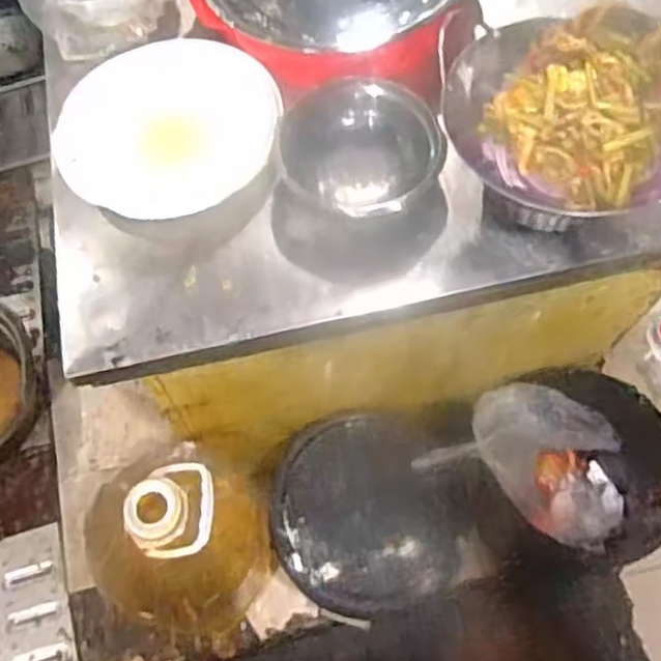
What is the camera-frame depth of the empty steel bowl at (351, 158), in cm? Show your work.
Opposite edges: (277, 149), (446, 149)
Actual span parallel to the image plane: about 18.3 cm
Apparent span = 446 - 277 = 169 px
Focal length: about 770 px
Distance from the camera = focal length * actual span / apparent span = 770 * 18.3 / 169 = 83.4 cm
